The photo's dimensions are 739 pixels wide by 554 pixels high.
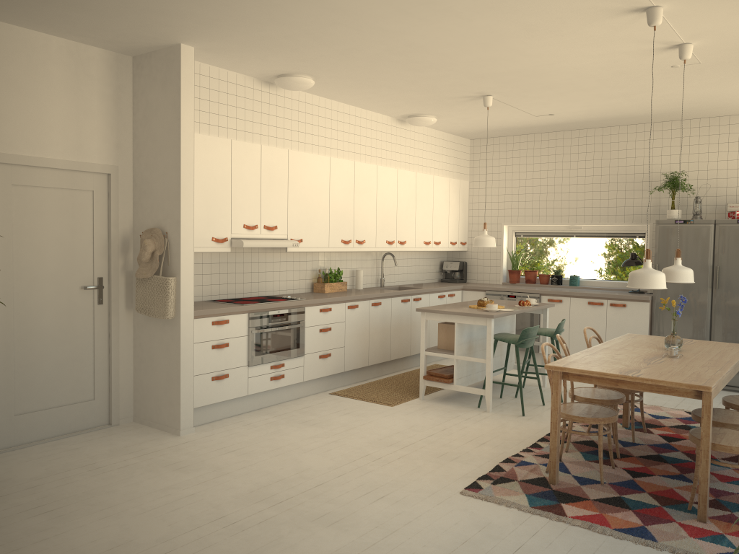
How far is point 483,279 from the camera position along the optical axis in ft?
28.6

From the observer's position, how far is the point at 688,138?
716 centimetres

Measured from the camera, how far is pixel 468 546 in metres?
3.12

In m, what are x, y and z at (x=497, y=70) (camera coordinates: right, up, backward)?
(1.05, 1.66, -5.25)

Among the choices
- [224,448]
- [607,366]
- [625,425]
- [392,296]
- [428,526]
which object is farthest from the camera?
[392,296]

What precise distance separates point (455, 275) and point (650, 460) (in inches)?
179

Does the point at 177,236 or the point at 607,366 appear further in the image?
the point at 177,236

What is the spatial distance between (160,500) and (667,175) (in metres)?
6.03

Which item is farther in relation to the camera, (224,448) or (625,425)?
(625,425)

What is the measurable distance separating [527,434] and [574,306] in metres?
2.84

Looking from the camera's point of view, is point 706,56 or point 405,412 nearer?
point 706,56

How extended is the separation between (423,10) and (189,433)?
3431 millimetres

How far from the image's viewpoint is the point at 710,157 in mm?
7035

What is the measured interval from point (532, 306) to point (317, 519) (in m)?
3.55

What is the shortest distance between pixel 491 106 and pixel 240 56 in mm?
2816

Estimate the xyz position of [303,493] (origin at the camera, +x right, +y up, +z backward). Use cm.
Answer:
(-39, -129, -375)

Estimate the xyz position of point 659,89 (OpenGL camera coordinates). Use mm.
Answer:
(2624, 1660, -5795)

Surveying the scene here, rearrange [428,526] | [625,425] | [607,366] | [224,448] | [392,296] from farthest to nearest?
1. [392,296]
2. [625,425]
3. [224,448]
4. [607,366]
5. [428,526]

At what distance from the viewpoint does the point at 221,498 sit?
3650 mm

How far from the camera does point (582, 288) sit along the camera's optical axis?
7.91m

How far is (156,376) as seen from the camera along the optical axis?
4.95m

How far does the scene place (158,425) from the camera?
495cm

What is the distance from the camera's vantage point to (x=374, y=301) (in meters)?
6.79
